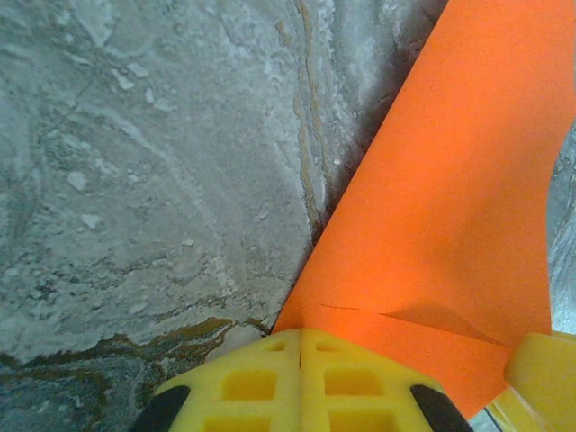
What's the distance from my viewpoint to pixel (x=532, y=17)? Give it in cm. Answer in JSON.
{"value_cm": 10.5}
From the camera, how far is the paper near (x=450, y=198)? Give it in cm. Answer in JSON.
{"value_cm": 10.9}
Find the real distance, not the image one, between pixel (x=477, y=58) and the paper near (x=450, y=198). Give it in cm. Answer in JSON.
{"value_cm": 4.0}
Pixel (x=88, y=393) and pixel (x=477, y=58): which of them is farther from the lens? Answer in JSON.
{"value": "pixel (x=477, y=58)"}
What's the depth of pixel (x=507, y=163) in this frame? Give it in cm. Answer in JSON.
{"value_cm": 12.3}
How far into the scene is pixel (x=561, y=367), counting from the camera? Give it in cm. Answer in JSON.
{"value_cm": 8.4}
Could you tell me how far apart pixel (x=88, y=393) and pixel (x=561, y=367) really are? Give it in cm. Answer in JSON.
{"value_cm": 10.4}
Estimate the camera's range to pixel (x=332, y=116). Give it in cm. Answer in JSON.
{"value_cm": 8.1}
